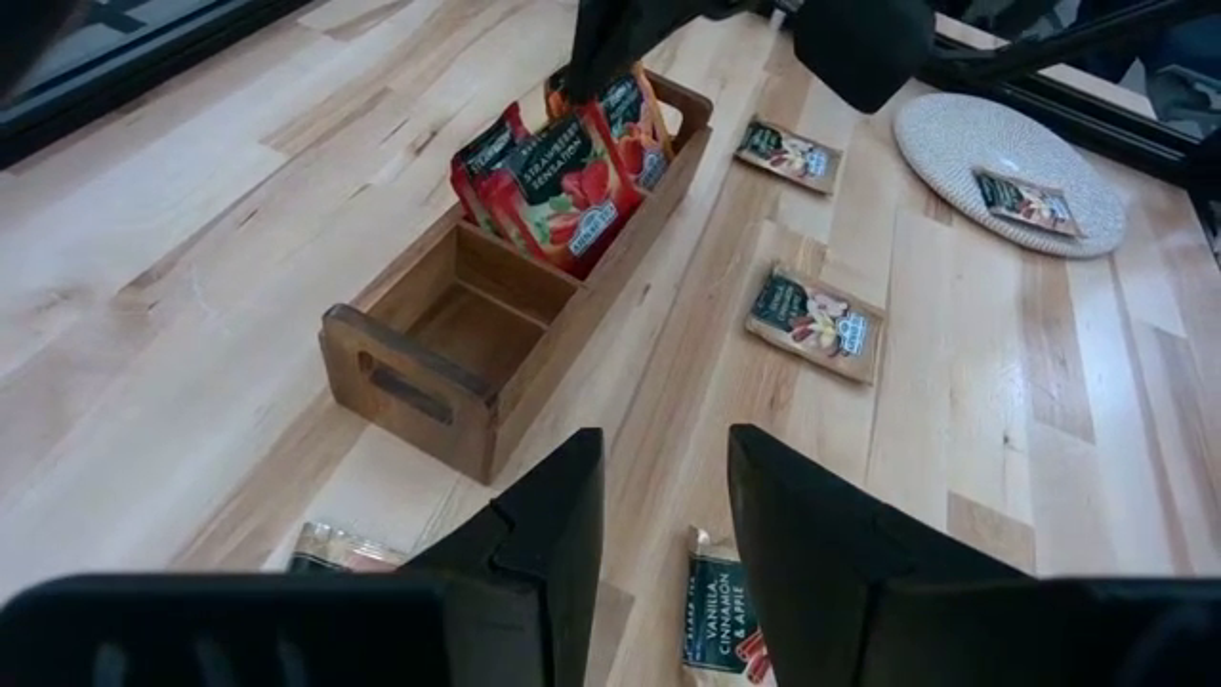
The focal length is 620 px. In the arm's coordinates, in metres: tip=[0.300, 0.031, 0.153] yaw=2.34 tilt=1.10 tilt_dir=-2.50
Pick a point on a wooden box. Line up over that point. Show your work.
Wooden box: at (455, 342)
Spot straight below the gripper: (539, 683)
Error right in the image ≈ -0.055 m
Error up in the image ≈ 0.137 m
Image right, in the arm's axes = (cos(yaw), sin(yaw)) = (cos(2.34), sin(2.34)) = (-0.696, 0.718)
Image up, in the arm's axes = (-sin(yaw), cos(yaw)) = (-0.718, -0.696)
Move = error right · image right + error up · image up = -0.055 · (-0.696, 0.718) + 0.137 · (-0.718, -0.696) = (-0.060, -0.135) m
Goal = tip + move = (0.300, 0.031) + (-0.060, -0.135) = (0.240, -0.104) m
Distance to move = √((-0.060)² + (-0.135)²) = 0.148 m
Lined up already (within 0.02 m)? 0.148 ≥ 0.02, so no
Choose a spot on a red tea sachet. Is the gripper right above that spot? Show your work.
Red tea sachet: at (561, 197)
Spot straight below the gripper: (539, 683)
Error right in the image ≈ -0.018 m (measured parallel to the ground, though from here the point appears right of the landing spot)
Error up in the image ≈ 0.189 m
Image right, in the arm's axes = (cos(yaw), sin(yaw)) = (cos(2.34), sin(2.34)) = (-0.696, 0.718)
Image up, in the arm's axes = (-sin(yaw), cos(yaw)) = (-0.718, -0.696)
Move = error right · image right + error up · image up = -0.018 · (-0.696, 0.718) + 0.189 · (-0.718, -0.696) = (-0.123, -0.144) m
Goal = tip + move = (0.300, 0.031) + (-0.123, -0.144) = (0.177, -0.113) m
Distance to move = √((-0.123)² + (-0.144)²) = 0.189 m
Lined up (within 0.02 m)? 0.189 ≥ 0.02, so no
